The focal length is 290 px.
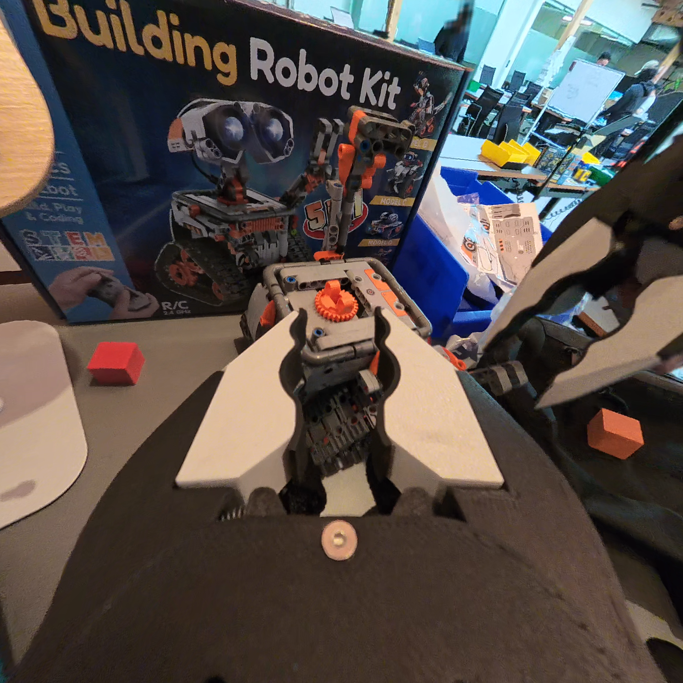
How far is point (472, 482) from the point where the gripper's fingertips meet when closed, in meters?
0.105

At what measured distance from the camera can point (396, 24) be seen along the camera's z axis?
4679 mm

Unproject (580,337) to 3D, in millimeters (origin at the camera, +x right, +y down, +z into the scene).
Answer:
(247, -5, 296)

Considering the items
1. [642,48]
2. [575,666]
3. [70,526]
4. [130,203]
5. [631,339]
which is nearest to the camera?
[575,666]

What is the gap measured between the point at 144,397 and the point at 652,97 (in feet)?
21.282

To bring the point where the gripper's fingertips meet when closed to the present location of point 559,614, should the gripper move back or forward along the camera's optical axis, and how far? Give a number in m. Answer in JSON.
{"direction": "back", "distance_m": 0.110}

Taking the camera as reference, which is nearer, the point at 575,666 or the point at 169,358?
the point at 575,666

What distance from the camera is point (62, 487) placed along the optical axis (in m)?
0.184

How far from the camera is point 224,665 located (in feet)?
0.122

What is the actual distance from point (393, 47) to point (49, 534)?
1.217 feet

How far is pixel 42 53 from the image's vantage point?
0.470 ft

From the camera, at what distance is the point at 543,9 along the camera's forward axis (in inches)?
193.00

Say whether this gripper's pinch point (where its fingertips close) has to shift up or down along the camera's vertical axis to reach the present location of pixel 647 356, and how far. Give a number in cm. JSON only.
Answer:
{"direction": "down", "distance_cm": 2.3}

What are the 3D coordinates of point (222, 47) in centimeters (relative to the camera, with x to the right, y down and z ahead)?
(-6.7, -16.6, 16.2)

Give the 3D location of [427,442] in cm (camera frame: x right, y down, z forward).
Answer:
(2.1, 2.5, 7.0)

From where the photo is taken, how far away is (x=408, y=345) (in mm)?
105

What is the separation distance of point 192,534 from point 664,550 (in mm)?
297

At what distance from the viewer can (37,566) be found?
0.531 ft

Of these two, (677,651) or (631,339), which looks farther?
(677,651)

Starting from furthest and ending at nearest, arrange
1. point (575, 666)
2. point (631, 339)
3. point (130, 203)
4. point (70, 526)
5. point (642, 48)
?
point (642, 48)
point (130, 203)
point (70, 526)
point (631, 339)
point (575, 666)

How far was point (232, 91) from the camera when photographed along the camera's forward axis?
0.577 feet

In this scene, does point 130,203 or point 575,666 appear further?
point 130,203

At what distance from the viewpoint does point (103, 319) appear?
0.263m

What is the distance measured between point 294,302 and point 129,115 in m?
0.145

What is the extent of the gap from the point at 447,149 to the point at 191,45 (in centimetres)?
253.9

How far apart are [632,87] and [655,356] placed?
5863 mm

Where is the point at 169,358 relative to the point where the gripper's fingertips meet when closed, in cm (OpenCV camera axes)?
(-15.6, 3.1, 10.9)
